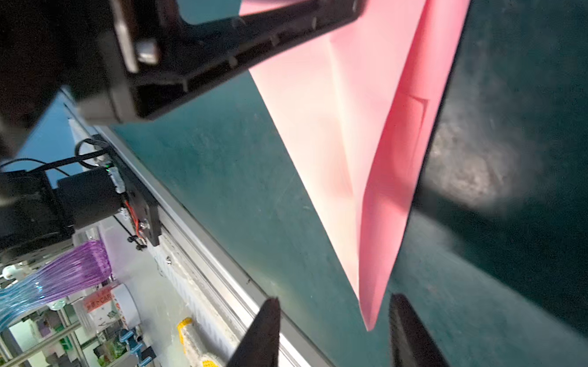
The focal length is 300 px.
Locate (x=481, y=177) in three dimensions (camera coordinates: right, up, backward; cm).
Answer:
(6.0, 0.2, -8.8)

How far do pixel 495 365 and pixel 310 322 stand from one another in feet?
0.37

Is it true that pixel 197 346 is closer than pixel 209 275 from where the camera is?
No

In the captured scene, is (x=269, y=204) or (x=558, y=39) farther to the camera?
(x=269, y=204)

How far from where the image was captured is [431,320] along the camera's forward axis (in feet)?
0.41

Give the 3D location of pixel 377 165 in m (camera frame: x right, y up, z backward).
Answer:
(0.033, 0.007, -0.114)

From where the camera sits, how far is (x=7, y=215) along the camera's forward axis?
34.4cm

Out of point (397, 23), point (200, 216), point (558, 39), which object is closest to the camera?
point (558, 39)

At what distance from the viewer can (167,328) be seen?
1.826ft

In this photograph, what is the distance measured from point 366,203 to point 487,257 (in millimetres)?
47

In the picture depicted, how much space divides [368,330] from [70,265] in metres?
0.84

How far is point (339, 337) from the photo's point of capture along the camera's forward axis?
0.18m

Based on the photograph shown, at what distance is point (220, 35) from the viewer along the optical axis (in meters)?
0.09

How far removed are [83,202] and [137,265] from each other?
0.21m

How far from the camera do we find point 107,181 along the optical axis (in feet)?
1.33

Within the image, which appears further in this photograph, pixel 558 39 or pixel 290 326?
pixel 290 326

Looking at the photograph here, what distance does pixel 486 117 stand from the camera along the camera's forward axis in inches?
3.17

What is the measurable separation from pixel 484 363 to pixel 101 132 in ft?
1.68

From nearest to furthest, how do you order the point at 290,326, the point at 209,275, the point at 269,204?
the point at 269,204, the point at 290,326, the point at 209,275

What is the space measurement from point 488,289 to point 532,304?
0.01 metres

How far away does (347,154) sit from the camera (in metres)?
0.12

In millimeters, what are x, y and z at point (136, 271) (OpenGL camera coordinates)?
(-280, -144, -595)

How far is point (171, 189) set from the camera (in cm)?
31.5
